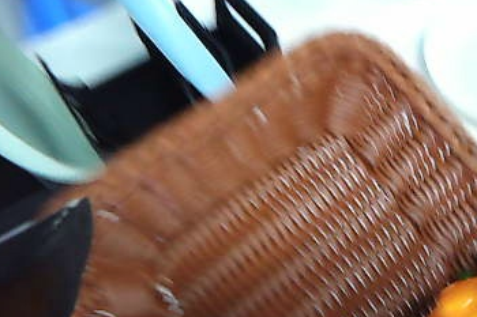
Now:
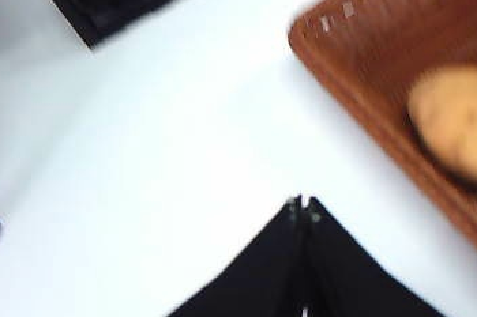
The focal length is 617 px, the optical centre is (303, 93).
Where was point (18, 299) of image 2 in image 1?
out of view
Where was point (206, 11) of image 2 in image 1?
hidden
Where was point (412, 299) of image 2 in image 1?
on the gripper
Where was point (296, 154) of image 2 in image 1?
out of view
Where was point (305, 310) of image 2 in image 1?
on the gripper
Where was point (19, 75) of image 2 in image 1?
out of view
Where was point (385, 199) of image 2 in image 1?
out of view
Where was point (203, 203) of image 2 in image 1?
out of view
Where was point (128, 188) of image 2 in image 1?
out of view
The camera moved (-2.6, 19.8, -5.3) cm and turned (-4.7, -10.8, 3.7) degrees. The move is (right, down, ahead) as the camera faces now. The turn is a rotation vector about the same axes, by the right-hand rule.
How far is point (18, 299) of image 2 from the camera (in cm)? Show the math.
Match in image 1: out of view, so can't triangulate
Depth by eye ≈ 47.5 cm
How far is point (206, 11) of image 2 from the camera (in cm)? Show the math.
Match in image 1: hidden, so can't triangulate
Depth by eye ≈ 62.5 cm
